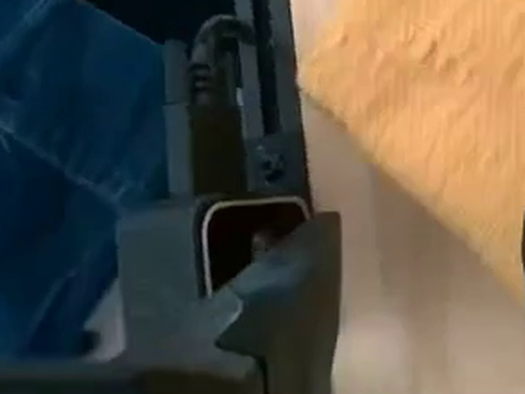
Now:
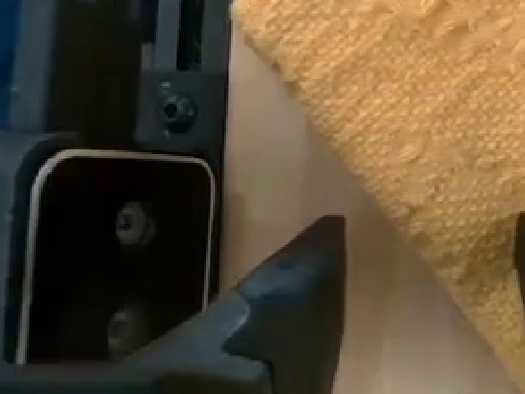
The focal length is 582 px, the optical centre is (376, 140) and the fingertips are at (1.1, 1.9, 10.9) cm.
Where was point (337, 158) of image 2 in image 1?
[390, 176]
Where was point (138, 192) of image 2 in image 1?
[261, 223]
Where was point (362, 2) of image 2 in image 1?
[376, 55]
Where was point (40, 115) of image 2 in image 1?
[190, 185]
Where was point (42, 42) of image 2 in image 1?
[184, 133]
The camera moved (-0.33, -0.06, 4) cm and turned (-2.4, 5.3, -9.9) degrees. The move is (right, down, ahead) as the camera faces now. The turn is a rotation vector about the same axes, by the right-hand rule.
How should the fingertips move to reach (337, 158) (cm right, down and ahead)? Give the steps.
Same point in image 1: (390, 176)
Lens distortion: small
Corrected for the turn = (390, 176) rotated by (2.4, -5.3, 9.9) degrees = (332, 149)
Parallax in y = 149 - 158 = -9 px, too small to triangulate
Depth by eye ~ 11.6 cm
Right of the camera = (x - centre x) * depth / focal length = (337 - 376) * 11.6 / 582 = -0.8 cm
Down from the camera = (y - centre y) * depth / focal length = (158 - 140) * 11.6 / 582 = 0.4 cm
From the fingertips = (right, down, depth) - fingertips = (-0.8, 0.4, 11.6) - (1.1, 1.9, 10.9) = (-1.9, -1.5, 0.7) cm
Between the fingers? maybe
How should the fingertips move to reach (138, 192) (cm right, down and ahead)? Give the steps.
Same point in image 1: (261, 223)
Lens distortion: small
Corrected for the turn = (261, 223) rotated by (2.4, -5.3, 9.9) degrees = (194, 174)
Parallax in x = 194 - 138 = 56 px
Pixels from centre = 194 - 376 = -182 px
Depth = (focal length * move right - pixels from centre * move ahead) / parallax = (582 * (-0.33) - (-182) * 4) / 56 = (-192.06 - (-728)) / 56 = 535.94 / 56 = 9.6 cm
Right of the camera = (x - centre x) * depth / focal length = (138 - 376) * 9.6 / 582 = -3.9 cm
Down from the camera = (y - centre y) * depth / focal length = (192 - 140) * 9.6 / 582 = 0.9 cm
From the fingertips = (right, down, depth) - fingertips = (-3.9, 0.9, 9.6) - (1.1, 1.9, 10.9) = (-5.0, -1.0, -1.3) cm
Between the fingers? maybe
